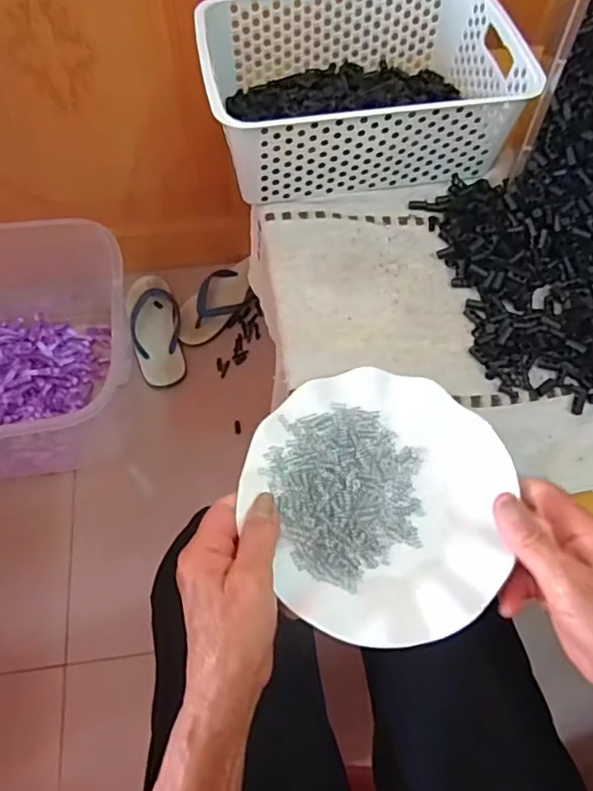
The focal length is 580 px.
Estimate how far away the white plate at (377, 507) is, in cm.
40.5
